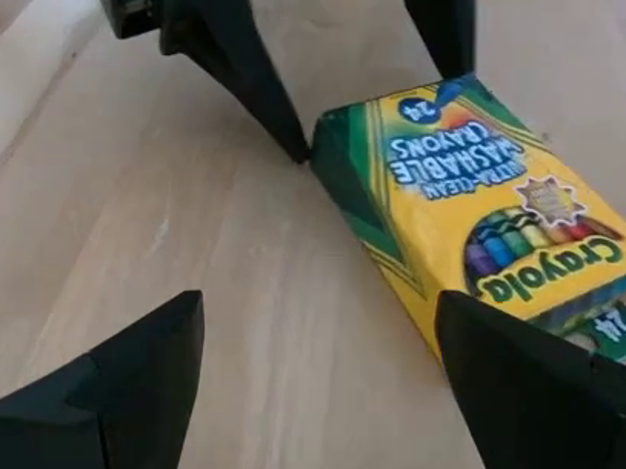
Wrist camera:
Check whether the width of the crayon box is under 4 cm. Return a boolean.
false
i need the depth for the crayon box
15.4 cm
